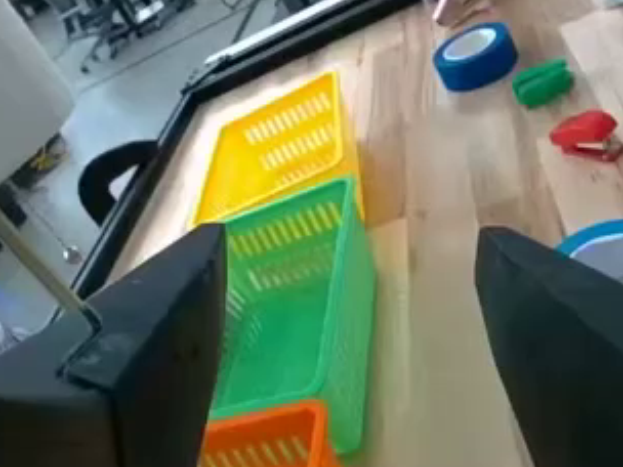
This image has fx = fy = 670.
> If this photo were mirrored left-to-right, would the red stapler appear on the left or right of the blue tape roll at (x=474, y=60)?
left
> Which direction, left or right, would the red stapler need to go to end up on the other side of the blue tape roll as seen by the camera?
left
